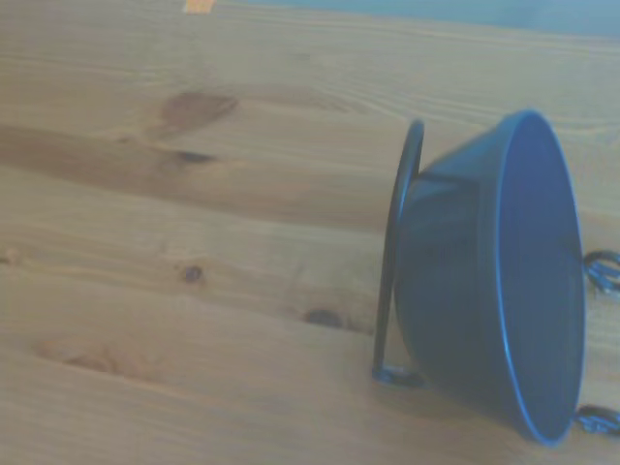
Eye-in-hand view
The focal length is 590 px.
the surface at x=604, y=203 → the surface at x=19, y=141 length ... 36.1 cm
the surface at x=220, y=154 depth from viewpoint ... 37.6 cm
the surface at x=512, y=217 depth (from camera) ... 29.6 cm
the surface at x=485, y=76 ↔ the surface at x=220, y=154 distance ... 17.8 cm
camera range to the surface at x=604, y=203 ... 33.7 cm
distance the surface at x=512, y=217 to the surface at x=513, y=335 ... 5.8 cm
